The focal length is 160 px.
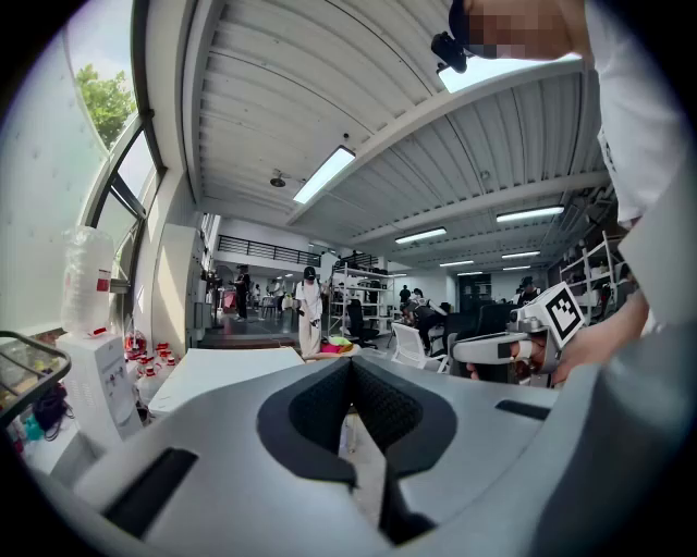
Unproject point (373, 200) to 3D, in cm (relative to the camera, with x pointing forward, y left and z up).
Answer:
(290.8, -45.2, 150.7)

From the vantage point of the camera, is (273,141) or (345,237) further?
(345,237)

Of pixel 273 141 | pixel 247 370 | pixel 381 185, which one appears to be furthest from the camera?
pixel 381 185

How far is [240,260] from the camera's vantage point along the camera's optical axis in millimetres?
4009

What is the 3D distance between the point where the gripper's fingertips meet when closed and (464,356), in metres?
0.158

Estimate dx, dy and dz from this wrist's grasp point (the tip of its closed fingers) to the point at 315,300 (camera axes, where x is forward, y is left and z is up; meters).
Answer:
(2.258, 0.503, -0.252)

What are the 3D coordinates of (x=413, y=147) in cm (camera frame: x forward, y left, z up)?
(165.9, -80.9, 167.9)

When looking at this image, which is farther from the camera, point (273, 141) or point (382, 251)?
point (382, 251)

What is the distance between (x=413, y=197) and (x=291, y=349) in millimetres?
3040

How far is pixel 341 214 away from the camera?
3.435 meters

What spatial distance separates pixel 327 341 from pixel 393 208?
2831 mm

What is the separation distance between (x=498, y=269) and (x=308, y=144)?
5.671 meters

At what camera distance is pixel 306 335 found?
2.351 m

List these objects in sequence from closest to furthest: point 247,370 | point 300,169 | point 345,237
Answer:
point 247,370 < point 300,169 < point 345,237

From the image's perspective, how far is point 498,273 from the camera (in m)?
3.969

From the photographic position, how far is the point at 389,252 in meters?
4.757

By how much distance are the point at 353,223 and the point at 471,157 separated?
2739 millimetres

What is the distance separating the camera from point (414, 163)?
192.5cm

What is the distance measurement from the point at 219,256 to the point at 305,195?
3.328m

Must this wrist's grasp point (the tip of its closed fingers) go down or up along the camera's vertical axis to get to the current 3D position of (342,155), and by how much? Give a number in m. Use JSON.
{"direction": "up", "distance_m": 1.403}

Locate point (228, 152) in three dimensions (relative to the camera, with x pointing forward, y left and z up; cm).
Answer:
(157.3, 162.3, 171.6)

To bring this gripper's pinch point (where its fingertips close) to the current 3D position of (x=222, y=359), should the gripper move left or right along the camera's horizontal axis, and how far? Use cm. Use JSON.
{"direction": "left", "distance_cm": 67.2}

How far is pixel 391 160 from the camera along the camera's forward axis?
191.7 centimetres

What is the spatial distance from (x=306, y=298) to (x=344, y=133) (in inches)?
86.92

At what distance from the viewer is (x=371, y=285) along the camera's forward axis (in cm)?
432.3

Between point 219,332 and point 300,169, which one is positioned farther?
point 219,332

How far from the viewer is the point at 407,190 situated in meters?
2.545
